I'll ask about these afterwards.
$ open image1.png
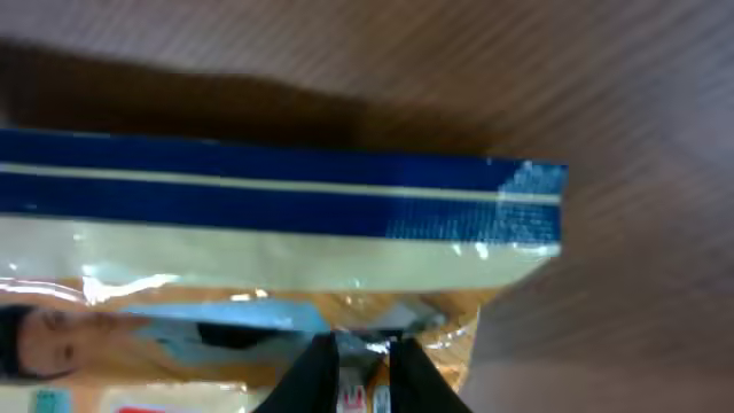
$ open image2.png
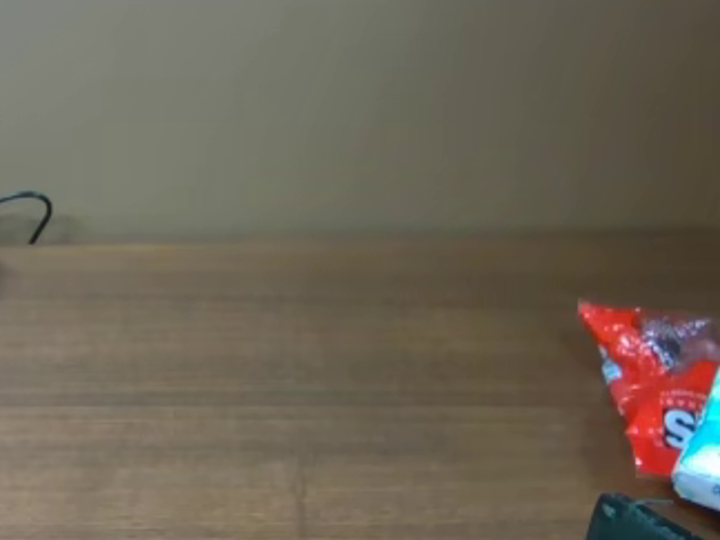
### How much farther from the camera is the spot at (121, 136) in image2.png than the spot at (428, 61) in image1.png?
0.525 meters

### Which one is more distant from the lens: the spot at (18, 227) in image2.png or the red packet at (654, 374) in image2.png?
the spot at (18, 227) in image2.png

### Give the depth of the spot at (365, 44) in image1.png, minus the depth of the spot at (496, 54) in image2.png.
-0.566 meters

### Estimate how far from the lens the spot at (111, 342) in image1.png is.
approx. 0.089 meters

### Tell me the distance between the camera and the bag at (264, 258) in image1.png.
approx. 0.072 meters

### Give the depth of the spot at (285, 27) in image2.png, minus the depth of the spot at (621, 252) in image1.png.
0.506 meters

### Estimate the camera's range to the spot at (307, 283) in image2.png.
approx. 0.565 meters

